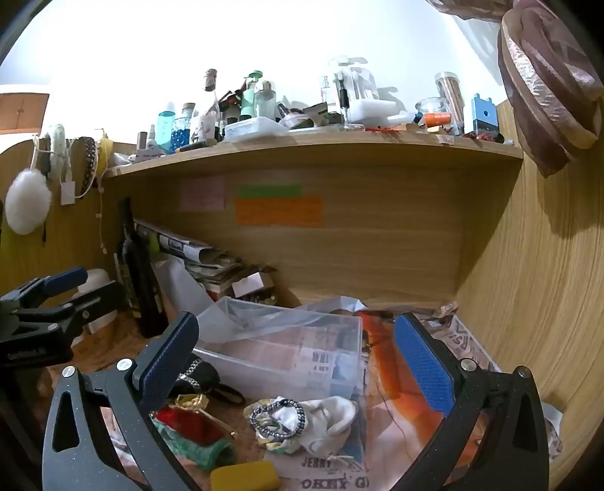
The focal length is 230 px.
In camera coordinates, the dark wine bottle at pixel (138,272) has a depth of 382mm.
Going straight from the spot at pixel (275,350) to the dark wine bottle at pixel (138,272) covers 306mm.
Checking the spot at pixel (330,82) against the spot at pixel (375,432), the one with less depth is the spot at pixel (375,432).
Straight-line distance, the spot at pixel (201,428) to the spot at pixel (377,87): 659mm.
